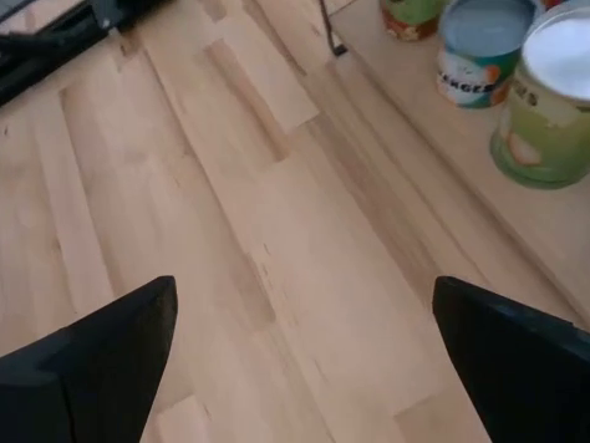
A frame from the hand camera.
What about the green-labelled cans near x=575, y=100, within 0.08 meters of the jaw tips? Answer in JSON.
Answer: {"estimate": false}
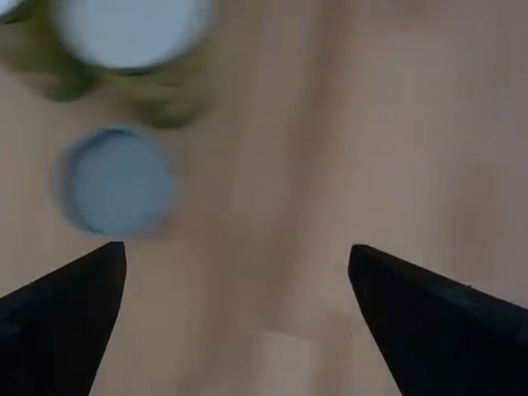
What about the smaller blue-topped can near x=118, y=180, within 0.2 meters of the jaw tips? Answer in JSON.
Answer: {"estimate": true}
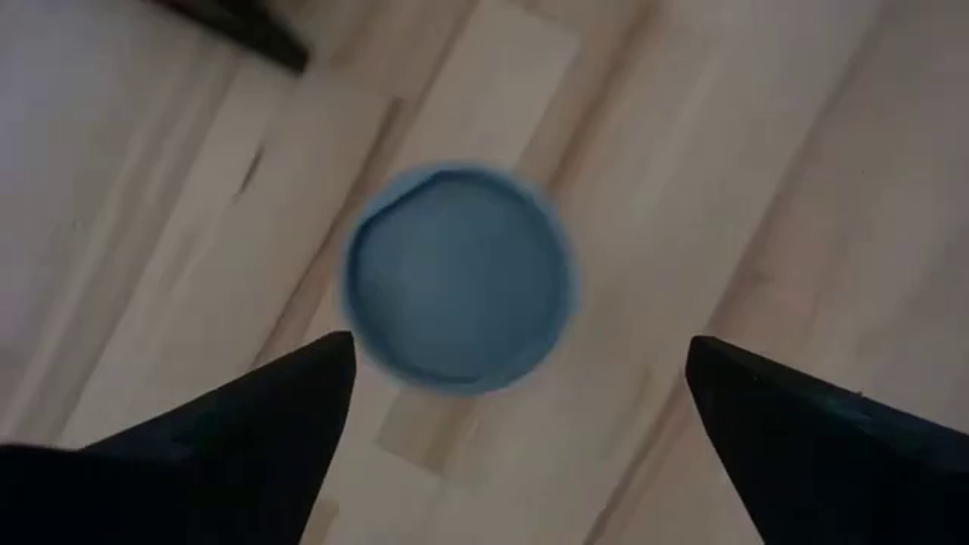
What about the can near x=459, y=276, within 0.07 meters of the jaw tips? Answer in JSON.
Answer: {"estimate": true}
